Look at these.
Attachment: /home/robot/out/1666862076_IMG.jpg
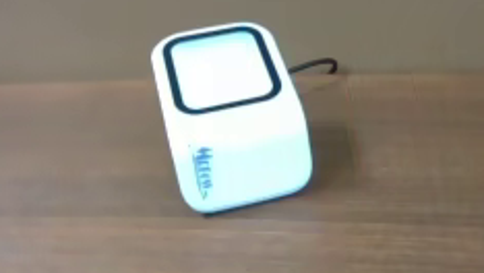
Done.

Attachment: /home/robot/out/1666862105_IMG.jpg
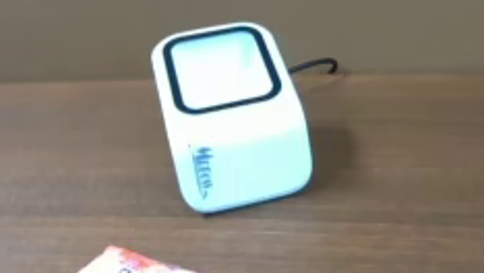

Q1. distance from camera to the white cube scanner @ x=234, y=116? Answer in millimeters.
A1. 430 mm

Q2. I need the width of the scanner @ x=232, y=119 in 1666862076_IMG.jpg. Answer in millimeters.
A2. 87 mm

